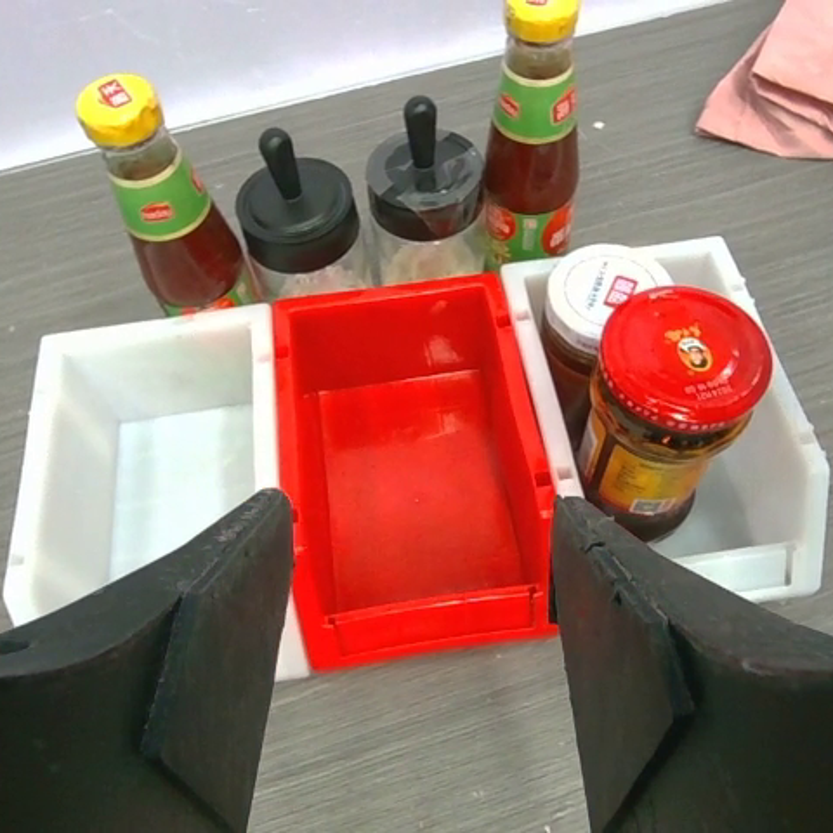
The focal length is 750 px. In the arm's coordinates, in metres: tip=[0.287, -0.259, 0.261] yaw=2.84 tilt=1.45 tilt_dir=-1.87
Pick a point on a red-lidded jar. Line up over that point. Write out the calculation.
Red-lidded jar: pixel (679, 380)
Where the gripper would land: (441, 739)
Gap right in the picture ≈ 0.092 m
Gap up in the picture ≈ 0.100 m
Picture right, in the arm's axes = (cos(yaw), sin(yaw)) = (cos(2.84), sin(2.84)) = (-0.955, 0.297)
Picture up, in the arm's axes = (-sin(yaw), cos(yaw)) = (-0.297, -0.955)
Move = gap right × picture right + gap up × picture up = 0.092 × (-0.955, 0.297) + 0.100 × (-0.297, -0.955) = (-0.118, -0.068) m
Goal = tip + move = (0.287, -0.259) + (-0.118, -0.068) = (0.169, -0.327) m
Length of the move = √((-0.118)² + (-0.068)²) = 0.136 m
Lined up before the move (within 0.02 m)? 0.136 ≥ 0.02, so no
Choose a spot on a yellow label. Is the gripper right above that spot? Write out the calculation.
Yellow label: pixel (644, 486)
Where the gripper would land: (441, 739)
Gap right in the picture ≈ 0.091 m
Gap up in the picture ≈ 0.088 m
Picture right, in the arm's axes = (cos(yaw), sin(yaw)) = (cos(2.84), sin(2.84)) = (-0.955, 0.297)
Picture up, in the arm's axes = (-sin(yaw), cos(yaw)) = (-0.297, -0.955)
Move = gap right × picture right + gap up × picture up = 0.091 × (-0.955, 0.297) + 0.088 × (-0.297, -0.955) = (-0.113, -0.057) m
Goal = tip + move = (0.287, -0.259) + (-0.113, -0.057) = (0.174, -0.316) m
Length of the move = √((-0.113)² + (-0.057)²) = 0.127 m
Lined up (within 0.02 m)? 0.127 ≥ 0.02, so no
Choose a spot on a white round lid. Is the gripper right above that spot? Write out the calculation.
White round lid: pixel (603, 273)
Where the gripper would land: (441, 739)
Gap right in the picture ≈ 0.080 m
Gap up in the picture ≈ 0.190 m
Picture right, in the arm's axes = (cos(yaw), sin(yaw)) = (cos(2.84), sin(2.84)) = (-0.955, 0.297)
Picture up, in the arm's axes = (-sin(yaw), cos(yaw)) = (-0.297, -0.955)
Move = gap right × picture right + gap up × picture up = 0.080 × (-0.955, 0.297) + 0.190 × (-0.297, -0.955) = (-0.133, -0.158) m
Goal = tip + move = (0.287, -0.259) + (-0.133, -0.158) = (0.154, -0.417) m
Length of the move = √((-0.133)² + (-0.158)²) = 0.207 m
Lined up (within 0.02 m)? 0.207 ≥ 0.02, so no
